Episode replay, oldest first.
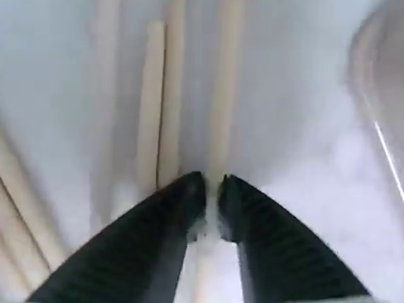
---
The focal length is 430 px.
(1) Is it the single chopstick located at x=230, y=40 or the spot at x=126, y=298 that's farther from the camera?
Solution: single chopstick located at x=230, y=40
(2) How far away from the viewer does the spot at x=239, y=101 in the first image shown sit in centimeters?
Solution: 15.3
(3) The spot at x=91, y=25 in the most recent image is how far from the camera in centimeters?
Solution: 13.8
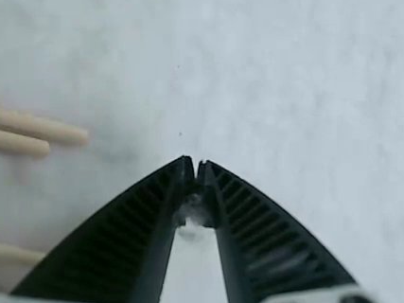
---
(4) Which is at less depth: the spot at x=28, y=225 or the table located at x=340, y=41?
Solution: spot at x=28, y=225
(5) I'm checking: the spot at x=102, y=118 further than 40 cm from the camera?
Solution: no
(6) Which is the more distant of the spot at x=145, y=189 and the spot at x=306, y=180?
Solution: spot at x=306, y=180
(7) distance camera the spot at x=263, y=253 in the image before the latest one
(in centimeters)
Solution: 10.1
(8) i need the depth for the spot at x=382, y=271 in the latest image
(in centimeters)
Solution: 20.9
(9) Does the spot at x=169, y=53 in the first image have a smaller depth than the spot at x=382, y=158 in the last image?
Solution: yes
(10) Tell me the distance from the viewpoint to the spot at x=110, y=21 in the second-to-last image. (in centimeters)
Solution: 13.9
